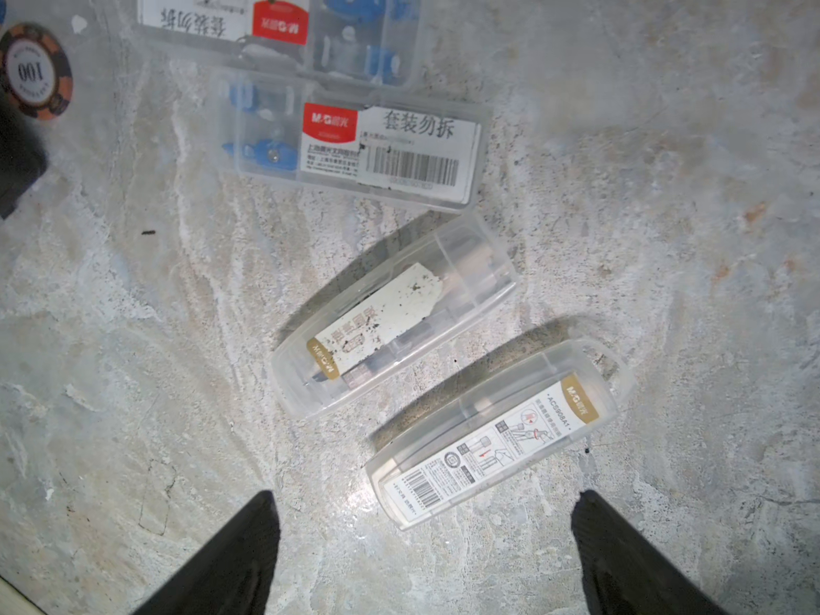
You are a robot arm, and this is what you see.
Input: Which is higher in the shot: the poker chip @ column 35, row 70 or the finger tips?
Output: the poker chip @ column 35, row 70
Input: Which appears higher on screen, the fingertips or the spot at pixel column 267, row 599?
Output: the fingertips
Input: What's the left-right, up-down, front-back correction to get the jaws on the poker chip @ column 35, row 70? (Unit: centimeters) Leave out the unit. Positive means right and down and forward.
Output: (-19.5, -10.9, 14.5)
